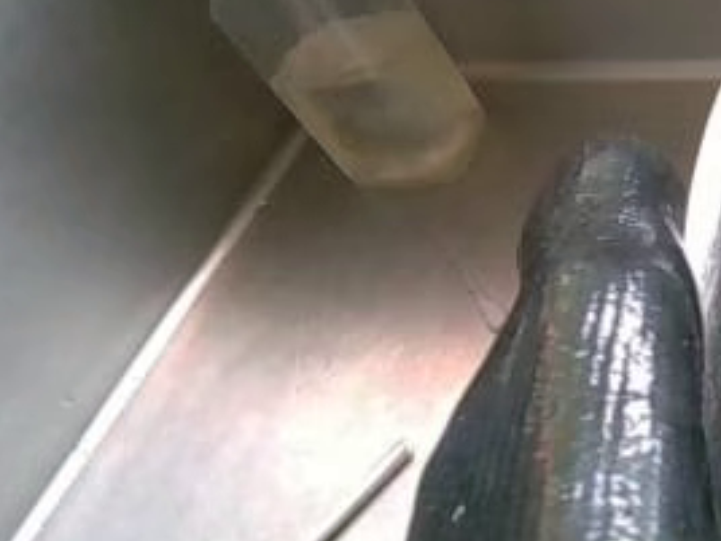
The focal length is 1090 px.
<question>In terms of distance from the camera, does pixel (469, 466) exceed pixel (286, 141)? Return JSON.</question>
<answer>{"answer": false}</answer>
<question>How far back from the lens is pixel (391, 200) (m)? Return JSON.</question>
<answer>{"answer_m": 0.545}</answer>
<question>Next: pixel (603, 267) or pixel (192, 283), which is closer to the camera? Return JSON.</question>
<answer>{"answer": "pixel (603, 267)"}</answer>
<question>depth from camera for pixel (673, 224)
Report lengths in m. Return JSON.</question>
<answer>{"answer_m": 0.076}</answer>
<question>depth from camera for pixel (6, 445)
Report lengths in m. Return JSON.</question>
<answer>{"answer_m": 0.510}</answer>
